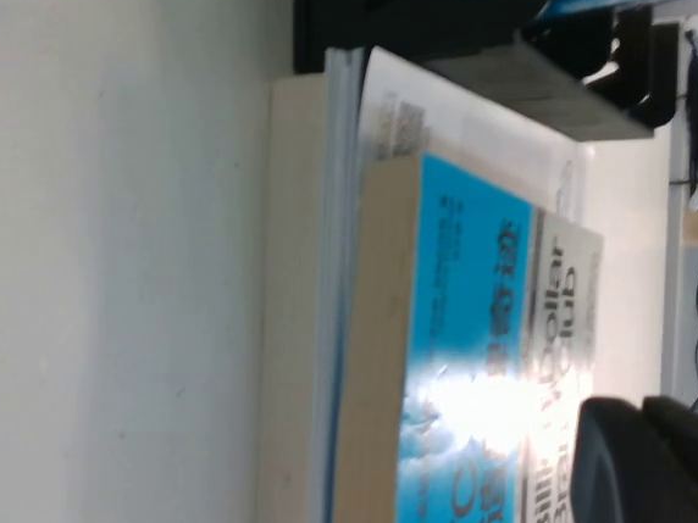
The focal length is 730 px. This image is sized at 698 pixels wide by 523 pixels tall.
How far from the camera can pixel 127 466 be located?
0.733 ft

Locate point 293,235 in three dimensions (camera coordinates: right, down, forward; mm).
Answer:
(-20, -9, 262)

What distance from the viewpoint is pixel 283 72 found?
0.281 meters

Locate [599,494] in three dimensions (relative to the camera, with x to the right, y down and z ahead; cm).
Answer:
(3.4, 3.1, 10.0)

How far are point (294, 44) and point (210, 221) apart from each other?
84 millimetres

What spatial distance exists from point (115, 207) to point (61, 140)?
25 millimetres

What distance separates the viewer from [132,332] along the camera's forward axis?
0.224m

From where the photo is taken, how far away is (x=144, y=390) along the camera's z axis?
0.228 metres

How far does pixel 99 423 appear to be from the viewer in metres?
0.215

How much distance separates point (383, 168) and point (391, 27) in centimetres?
5.6

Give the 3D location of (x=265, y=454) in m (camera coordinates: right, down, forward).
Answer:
(-0.030, 0.070, 0.267)

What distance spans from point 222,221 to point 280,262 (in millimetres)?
26

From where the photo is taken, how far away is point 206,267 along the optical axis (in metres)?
0.248

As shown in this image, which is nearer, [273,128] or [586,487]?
[586,487]

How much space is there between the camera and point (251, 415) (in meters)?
0.265

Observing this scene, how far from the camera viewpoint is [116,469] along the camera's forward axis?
0.722 ft

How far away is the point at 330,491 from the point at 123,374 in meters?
0.081

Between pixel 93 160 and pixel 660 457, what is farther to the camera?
pixel 93 160

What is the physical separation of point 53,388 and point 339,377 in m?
0.092

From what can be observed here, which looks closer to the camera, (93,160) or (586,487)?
(586,487)

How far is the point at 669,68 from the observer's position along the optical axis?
422 millimetres
